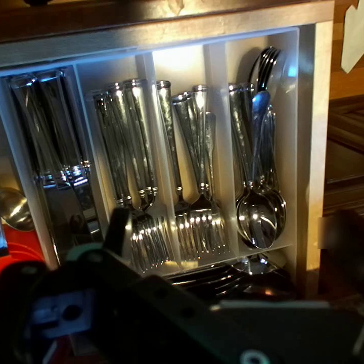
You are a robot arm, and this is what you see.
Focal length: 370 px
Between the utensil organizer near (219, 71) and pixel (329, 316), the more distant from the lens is the utensil organizer near (219, 71).
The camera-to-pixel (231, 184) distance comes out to 17 inches.
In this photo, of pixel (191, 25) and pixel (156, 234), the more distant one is pixel (156, 234).
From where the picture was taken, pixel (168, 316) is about 3 inches away.
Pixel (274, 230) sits 17 inches from the camera.
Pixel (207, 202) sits 17 inches from the camera.
